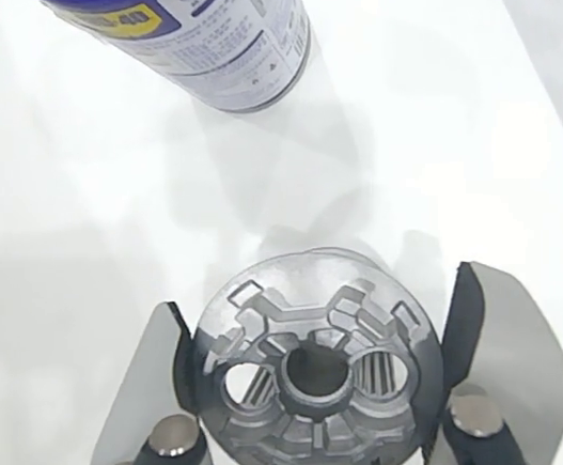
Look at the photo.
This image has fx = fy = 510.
Q1. What's the camera's distance to the round metal hub at 314,390? Answer in a sentence.
A1. From the look of it, the round metal hub at 314,390 is 9.8 centimetres from the camera.

Q2. depth of the spot at 66,360 relative to the spot at 371,168, how much more
Answer in a sentence.
A2. The distance from the camera to the spot at 66,360 exceeds that to the spot at 371,168 by 2.7 centimetres.

Q3. Does the spot at 111,105 fall at a range of less than 30 centimetres from the camera?
A3. Yes.

Q4. closest to cam between the spot at 400,335 and the spot at 407,91? Answer in a sentence.
A4. Comparing the spot at 400,335 and the spot at 407,91, the smaller distance from the camera belongs to the spot at 400,335.

